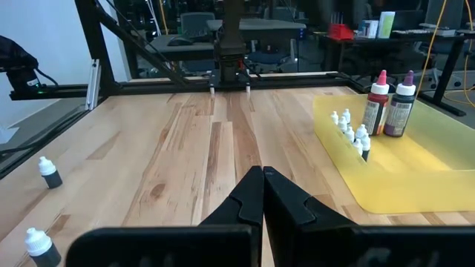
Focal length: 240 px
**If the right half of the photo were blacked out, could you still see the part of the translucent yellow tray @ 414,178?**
no

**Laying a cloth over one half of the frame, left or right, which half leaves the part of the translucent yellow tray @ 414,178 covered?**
right

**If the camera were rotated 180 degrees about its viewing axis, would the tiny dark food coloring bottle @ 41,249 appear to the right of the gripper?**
yes

